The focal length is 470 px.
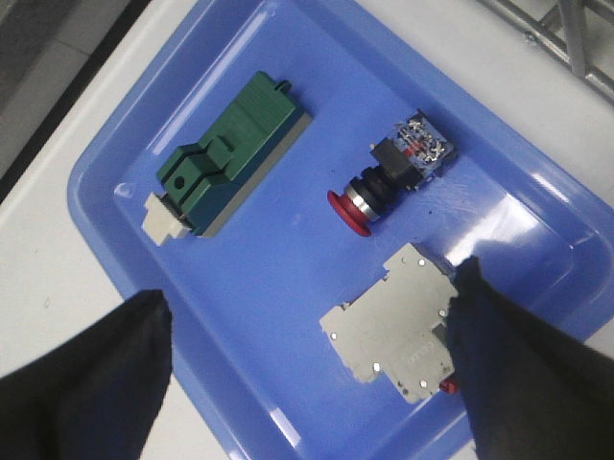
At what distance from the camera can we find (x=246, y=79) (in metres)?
0.348

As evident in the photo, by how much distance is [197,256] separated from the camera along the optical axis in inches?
13.84

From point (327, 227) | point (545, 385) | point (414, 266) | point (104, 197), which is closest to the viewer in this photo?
point (545, 385)

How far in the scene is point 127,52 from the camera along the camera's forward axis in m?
0.393

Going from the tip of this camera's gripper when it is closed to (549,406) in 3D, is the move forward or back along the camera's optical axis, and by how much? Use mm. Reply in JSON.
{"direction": "back", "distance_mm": 43}

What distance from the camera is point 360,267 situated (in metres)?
0.302

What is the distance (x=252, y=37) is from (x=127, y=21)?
0.404 feet

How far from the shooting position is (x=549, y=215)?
0.831 ft

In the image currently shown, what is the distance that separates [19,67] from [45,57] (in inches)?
0.80

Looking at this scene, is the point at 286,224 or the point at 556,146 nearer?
the point at 556,146

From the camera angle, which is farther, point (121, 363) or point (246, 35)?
point (246, 35)

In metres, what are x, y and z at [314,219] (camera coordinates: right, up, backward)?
(0.004, -0.006, -0.317)

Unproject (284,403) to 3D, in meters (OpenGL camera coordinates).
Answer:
(-0.016, -0.128, -0.315)

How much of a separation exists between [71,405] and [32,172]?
16.75 inches

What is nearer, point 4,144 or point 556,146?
point 556,146

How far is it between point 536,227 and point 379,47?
0.449 feet

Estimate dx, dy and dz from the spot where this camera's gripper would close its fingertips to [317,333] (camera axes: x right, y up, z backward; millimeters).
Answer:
(6, -47, -193)

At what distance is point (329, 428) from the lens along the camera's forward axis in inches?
11.85

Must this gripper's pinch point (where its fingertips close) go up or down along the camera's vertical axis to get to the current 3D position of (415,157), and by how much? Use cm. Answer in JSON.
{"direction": "up", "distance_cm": 6.3}

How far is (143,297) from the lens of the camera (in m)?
0.106

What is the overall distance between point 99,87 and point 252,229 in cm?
19.1

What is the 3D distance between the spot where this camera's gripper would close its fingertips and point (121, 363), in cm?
4.4

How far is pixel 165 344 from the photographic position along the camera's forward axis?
111mm

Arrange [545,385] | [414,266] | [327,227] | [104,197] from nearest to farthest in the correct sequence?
[545,385], [414,266], [327,227], [104,197]

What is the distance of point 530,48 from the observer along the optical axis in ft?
0.910

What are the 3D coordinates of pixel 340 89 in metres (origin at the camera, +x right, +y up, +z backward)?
(0.021, 0.082, -0.318)

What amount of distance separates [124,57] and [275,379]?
283 mm
